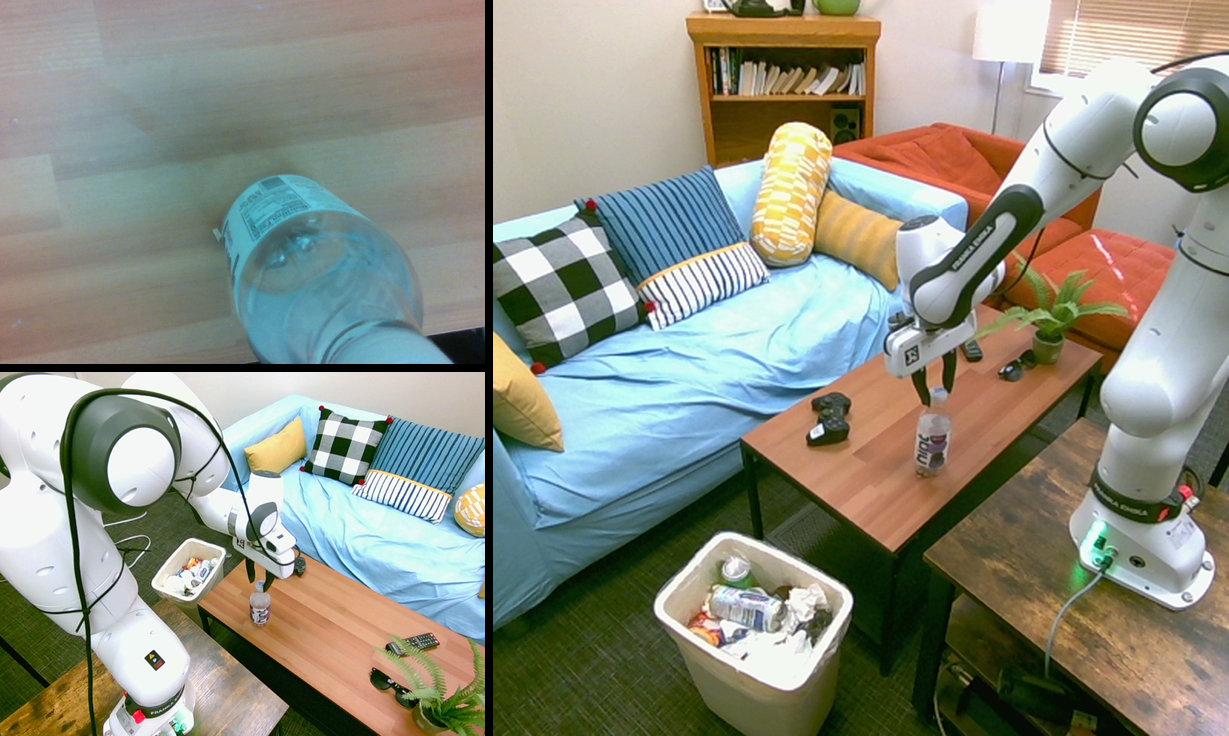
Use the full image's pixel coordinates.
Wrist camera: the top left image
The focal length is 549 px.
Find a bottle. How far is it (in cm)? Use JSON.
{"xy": [321, 279], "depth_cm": 17.3}
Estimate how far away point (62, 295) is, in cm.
30.9
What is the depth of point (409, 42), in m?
0.308
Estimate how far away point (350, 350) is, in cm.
13.4
